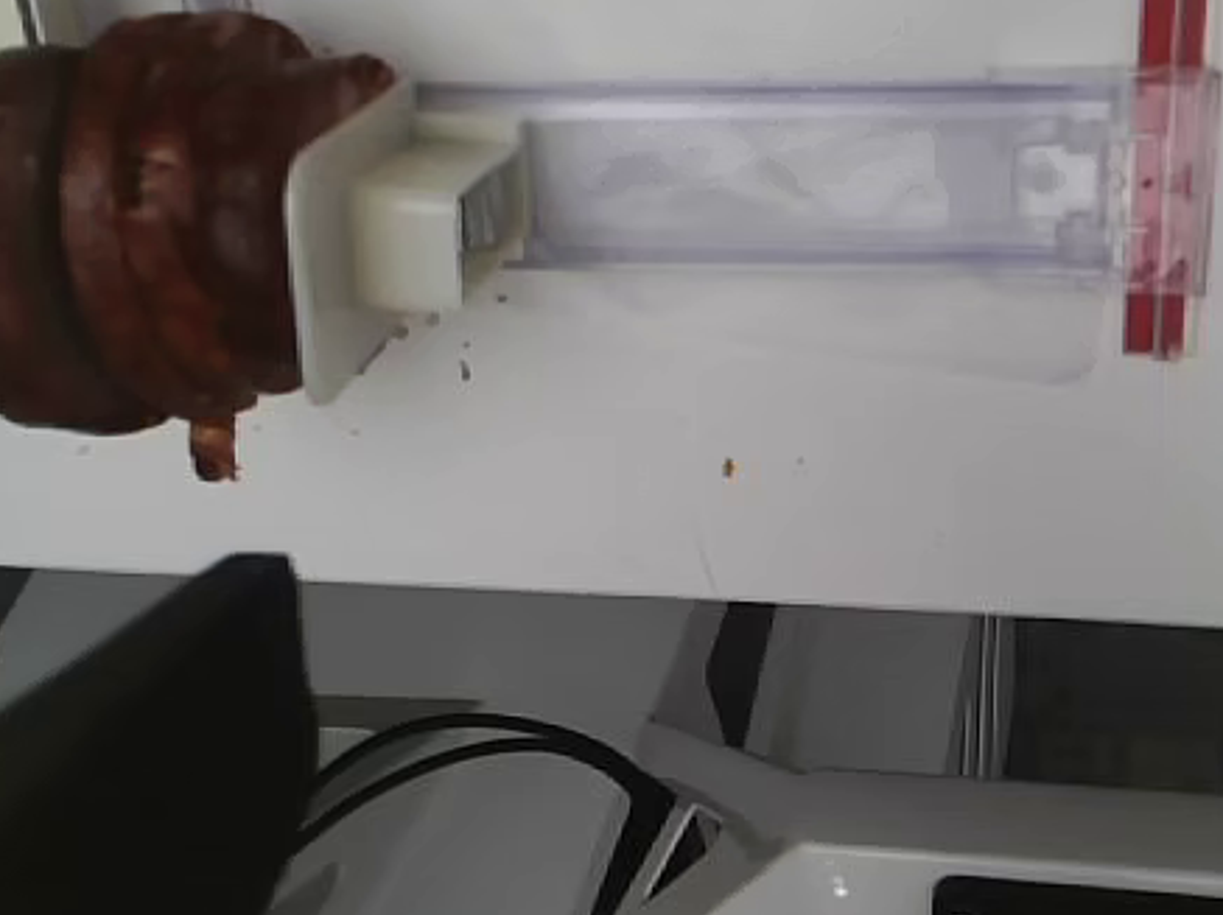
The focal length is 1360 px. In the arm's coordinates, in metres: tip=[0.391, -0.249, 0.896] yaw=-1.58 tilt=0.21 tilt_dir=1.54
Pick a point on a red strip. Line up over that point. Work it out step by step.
Red strip: pixel (1179, 4)
Where the gripper would land: (922, 208)
Error right in the picture: about 0.039 m
Error up in the picture: about 0.036 m
Picture right, in the arm's axes = (cos(yaw), sin(yaw)) = (cos(-1.58), sin(-1.58)) = (-0.009, -1.000)
Picture up, in the arm's axes = (-sin(yaw), cos(yaw)) = (1.000, -0.009)
Move = error right * picture right + error up * picture up = 0.039 * (-0.009, -1.000) + 0.036 * (1.000, -0.009) = (0.036, -0.039) m
Goal = tip + move = (0.391, -0.249) + (0.036, -0.039) = (0.427, -0.288) m
Length of the move = sqrt(0.036^2 + (-0.039)^2) = 0.053 m
Lined up before the move (within 0.02 m)? 0.053 >= 0.02, so no
